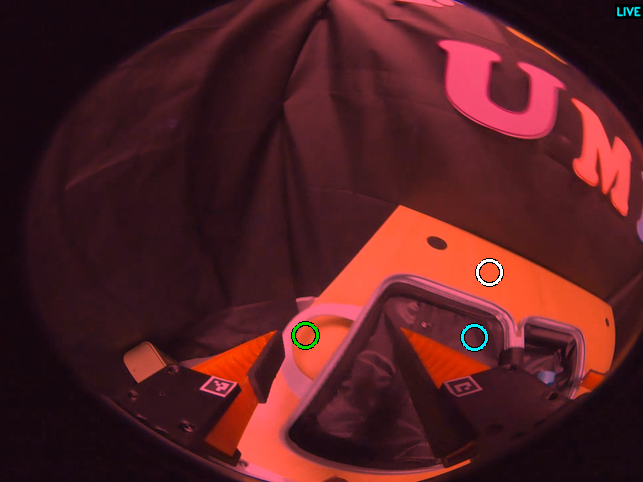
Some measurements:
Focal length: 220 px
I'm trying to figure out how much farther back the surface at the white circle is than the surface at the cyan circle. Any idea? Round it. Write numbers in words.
seventeen centimetres
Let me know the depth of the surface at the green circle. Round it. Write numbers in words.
twenty-five centimetres
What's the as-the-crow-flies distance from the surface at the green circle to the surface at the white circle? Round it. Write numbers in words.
forty-two centimetres
